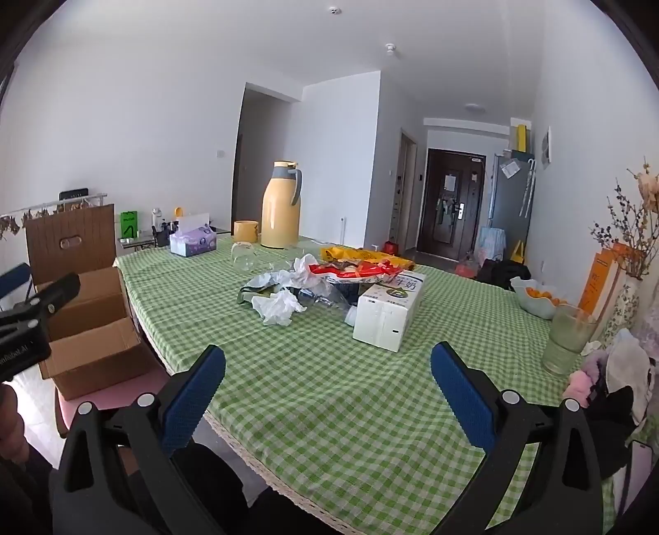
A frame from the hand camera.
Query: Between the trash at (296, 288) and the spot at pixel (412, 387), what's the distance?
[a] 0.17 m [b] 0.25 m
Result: b
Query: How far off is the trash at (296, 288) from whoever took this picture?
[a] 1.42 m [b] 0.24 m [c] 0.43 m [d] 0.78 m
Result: c
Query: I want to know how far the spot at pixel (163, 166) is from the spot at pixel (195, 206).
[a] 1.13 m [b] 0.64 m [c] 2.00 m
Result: b
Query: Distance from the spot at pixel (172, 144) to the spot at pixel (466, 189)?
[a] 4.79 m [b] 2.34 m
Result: a
